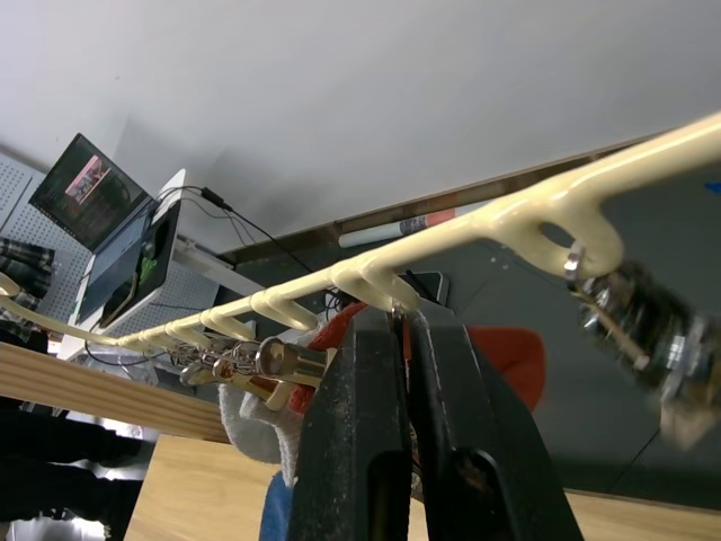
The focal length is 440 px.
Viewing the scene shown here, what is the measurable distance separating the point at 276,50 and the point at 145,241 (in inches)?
22.36

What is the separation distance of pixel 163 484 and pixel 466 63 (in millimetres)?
861

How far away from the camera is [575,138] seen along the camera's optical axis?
949mm

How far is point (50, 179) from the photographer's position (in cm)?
119.9

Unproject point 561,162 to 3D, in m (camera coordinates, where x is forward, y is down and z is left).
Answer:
(1.015, -0.244, -0.466)

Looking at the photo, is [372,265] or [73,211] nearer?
[372,265]

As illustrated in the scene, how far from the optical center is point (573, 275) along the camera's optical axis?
7.8 centimetres

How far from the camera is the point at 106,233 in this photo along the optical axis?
1.280m

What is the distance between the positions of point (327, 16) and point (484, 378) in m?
0.878

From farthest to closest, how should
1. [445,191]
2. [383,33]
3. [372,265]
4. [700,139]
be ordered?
1. [445,191]
2. [383,33]
3. [372,265]
4. [700,139]

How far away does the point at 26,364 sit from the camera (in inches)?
15.41

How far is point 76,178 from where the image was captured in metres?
1.179

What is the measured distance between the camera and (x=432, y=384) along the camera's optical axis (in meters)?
0.069

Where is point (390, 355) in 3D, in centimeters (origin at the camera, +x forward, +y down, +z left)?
(7.4, 1.5, -0.5)

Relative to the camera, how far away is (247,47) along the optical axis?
888 mm

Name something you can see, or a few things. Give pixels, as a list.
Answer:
- clip (631, 327)

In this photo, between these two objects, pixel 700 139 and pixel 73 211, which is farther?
pixel 73 211

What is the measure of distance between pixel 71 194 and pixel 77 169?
0.300 feet
